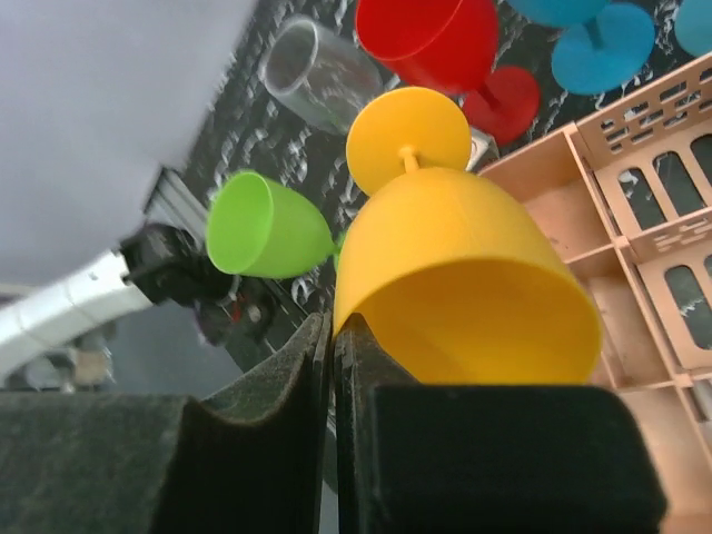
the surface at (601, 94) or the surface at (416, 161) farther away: The surface at (601, 94).
